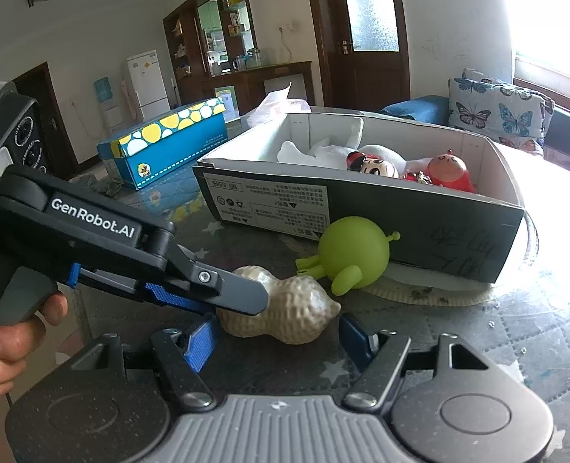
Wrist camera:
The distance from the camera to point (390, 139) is 33.1cm.
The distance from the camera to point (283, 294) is 14.1cm.
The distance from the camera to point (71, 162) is 337.8cm.
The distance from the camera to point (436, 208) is 16.7cm.
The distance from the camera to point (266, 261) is 23.5cm.
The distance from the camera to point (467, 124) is 123.0cm.
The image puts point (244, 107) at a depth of 312.5cm.
